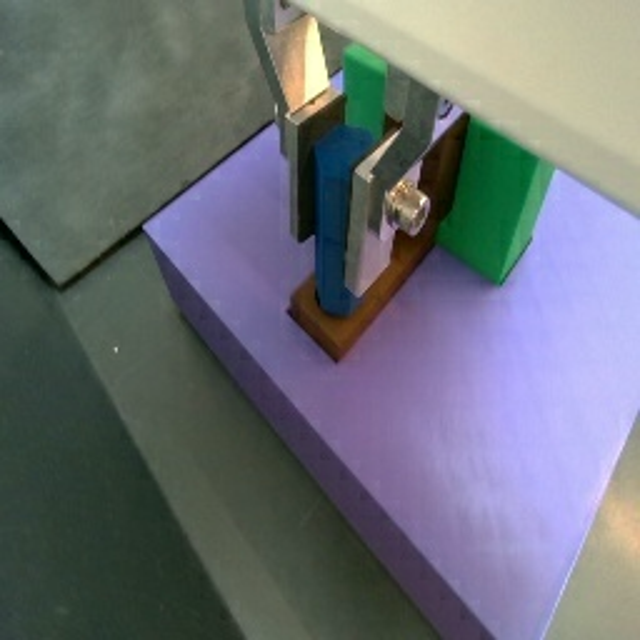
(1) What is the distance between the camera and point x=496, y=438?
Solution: Its depth is about 15.0 cm.
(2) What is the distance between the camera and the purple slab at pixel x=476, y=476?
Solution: Its depth is about 14.4 cm.
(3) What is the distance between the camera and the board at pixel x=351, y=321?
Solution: Its depth is about 17.1 cm.
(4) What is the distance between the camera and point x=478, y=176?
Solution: Its depth is about 16.4 cm.
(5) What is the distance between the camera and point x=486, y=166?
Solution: Its depth is about 16.0 cm.
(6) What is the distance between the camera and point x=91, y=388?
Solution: Its depth is about 22.5 cm.
